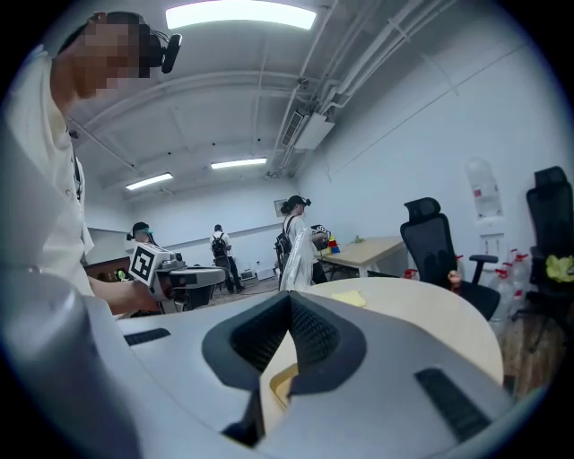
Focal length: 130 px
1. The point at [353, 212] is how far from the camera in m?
2.35
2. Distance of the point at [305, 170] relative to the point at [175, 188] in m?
3.92
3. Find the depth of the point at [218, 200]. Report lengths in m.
3.73
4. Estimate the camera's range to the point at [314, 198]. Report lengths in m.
3.58
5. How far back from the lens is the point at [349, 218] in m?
2.49
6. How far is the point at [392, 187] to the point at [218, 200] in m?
4.12
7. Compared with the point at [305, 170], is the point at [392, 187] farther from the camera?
no
